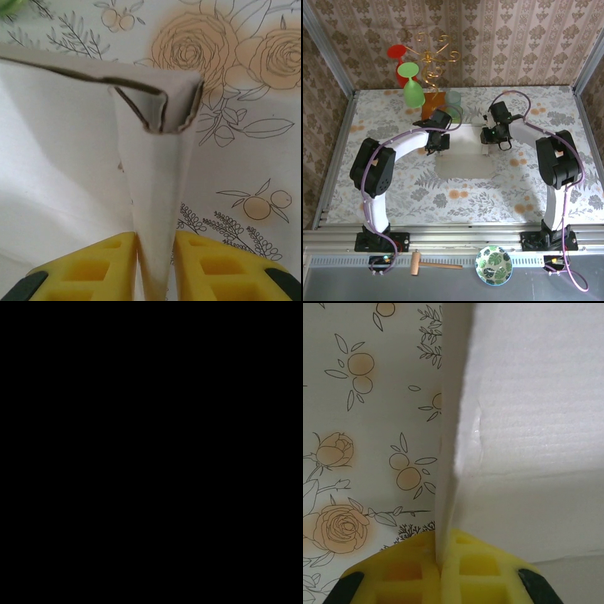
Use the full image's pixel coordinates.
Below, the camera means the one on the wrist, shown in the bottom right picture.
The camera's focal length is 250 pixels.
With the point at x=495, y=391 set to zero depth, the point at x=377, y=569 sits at -5.2 centimetres.
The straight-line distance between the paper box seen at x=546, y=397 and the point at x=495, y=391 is 2.5 centimetres.
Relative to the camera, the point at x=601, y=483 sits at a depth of 13.0 centimetres.
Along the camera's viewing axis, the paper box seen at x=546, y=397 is 11.8 centimetres out.
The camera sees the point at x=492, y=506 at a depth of 12.3 centimetres.
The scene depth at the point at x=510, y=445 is 12.0 centimetres.
